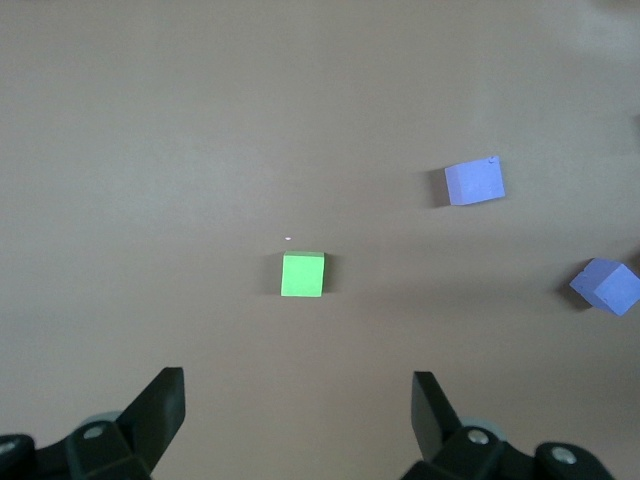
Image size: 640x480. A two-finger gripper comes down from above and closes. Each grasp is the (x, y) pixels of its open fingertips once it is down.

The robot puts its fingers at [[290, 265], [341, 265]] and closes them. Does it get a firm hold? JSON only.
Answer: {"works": false, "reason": "finger_hits_object"}

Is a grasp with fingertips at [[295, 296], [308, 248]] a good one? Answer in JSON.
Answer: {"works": true}

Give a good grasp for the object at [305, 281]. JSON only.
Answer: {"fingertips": [[277, 270], [328, 273]]}

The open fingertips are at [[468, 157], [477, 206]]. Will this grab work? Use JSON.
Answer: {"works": true}

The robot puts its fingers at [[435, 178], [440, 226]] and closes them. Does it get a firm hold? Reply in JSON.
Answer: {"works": false, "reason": "misses"}

